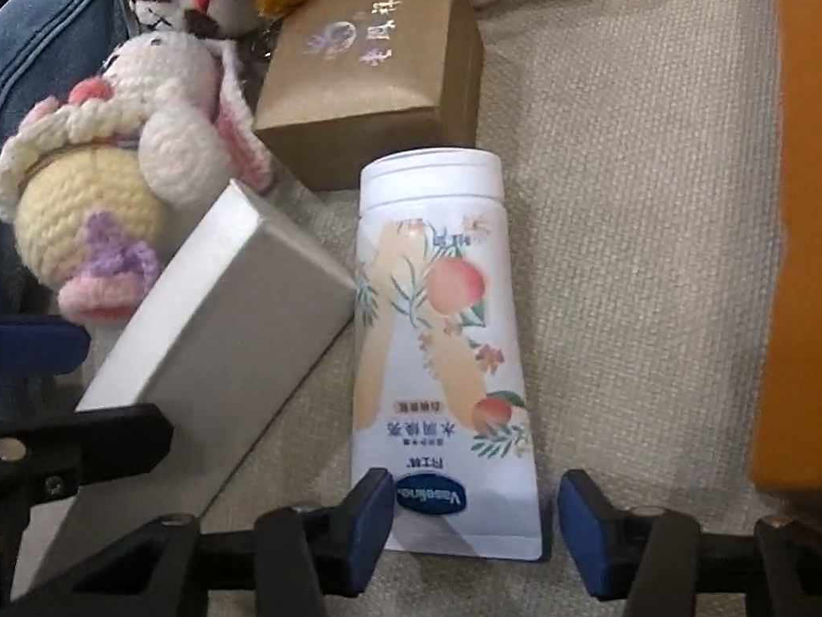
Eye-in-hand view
Q1. Would a 2 centimetres slot accommodate the peach-print lotion tube at column 439, row 347 widthwise?
A1. no

Q2. Measure the peach-print lotion tube at column 439, row 347 for me, longest side. No need to be exact. Tell me briefly.
A2. 11 centimetres.

Q3. Depth reading at the peach-print lotion tube at column 439, row 347? No need to be exact. Tell me briefly.
A3. 15 centimetres, roughly.

